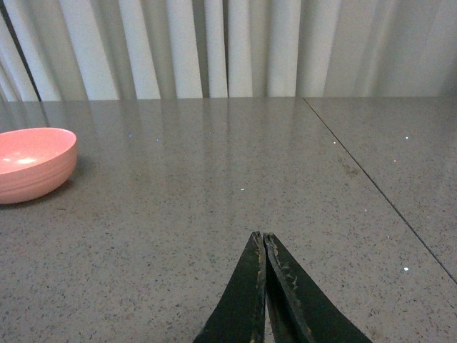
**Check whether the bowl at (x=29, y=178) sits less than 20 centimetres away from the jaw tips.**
No.

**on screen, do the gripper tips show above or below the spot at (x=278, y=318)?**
Above.

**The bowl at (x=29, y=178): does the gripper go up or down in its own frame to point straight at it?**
Down.

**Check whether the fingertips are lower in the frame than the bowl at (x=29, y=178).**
Yes.

